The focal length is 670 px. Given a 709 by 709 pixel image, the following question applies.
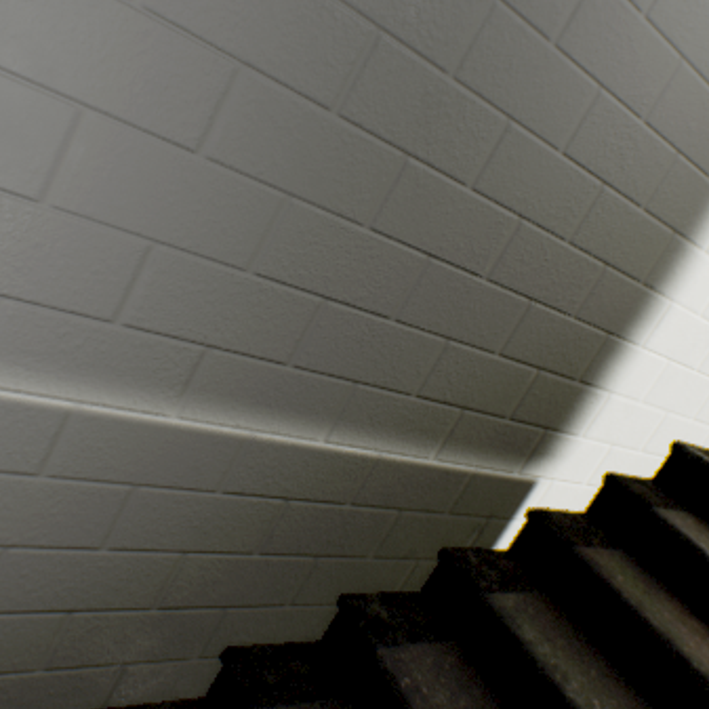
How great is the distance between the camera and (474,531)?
7.29 ft

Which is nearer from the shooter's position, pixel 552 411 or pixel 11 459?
pixel 11 459

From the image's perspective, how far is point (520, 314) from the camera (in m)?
1.77

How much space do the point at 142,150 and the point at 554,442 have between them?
63.8 inches

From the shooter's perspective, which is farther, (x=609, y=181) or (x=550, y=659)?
(x=550, y=659)

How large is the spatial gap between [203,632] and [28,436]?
31.7 inches

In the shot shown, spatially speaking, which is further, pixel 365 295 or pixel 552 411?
pixel 552 411

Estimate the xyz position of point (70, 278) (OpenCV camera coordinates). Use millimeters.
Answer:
(-471, -126, 1063)

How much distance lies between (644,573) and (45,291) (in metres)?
2.04

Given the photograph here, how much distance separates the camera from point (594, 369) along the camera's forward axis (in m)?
2.10

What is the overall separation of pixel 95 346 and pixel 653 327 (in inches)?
66.1

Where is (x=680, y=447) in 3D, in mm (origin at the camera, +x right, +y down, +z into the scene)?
(1140, 300, 2624)

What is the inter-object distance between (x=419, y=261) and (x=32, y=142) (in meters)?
0.84

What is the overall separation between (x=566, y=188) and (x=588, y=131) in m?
0.14

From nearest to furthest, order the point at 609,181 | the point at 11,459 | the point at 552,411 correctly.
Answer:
the point at 11,459
the point at 609,181
the point at 552,411

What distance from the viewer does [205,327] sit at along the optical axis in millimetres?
1263

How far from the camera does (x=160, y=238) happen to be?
3.65 feet

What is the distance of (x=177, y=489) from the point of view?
1.45 metres

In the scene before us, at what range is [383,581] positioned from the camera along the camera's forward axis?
2092mm

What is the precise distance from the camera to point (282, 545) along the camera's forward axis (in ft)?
5.74

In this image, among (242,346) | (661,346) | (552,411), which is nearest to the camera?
(242,346)

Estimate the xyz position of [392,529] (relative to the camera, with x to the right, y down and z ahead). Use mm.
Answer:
(92, 461, 1972)

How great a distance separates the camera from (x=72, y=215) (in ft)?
3.30
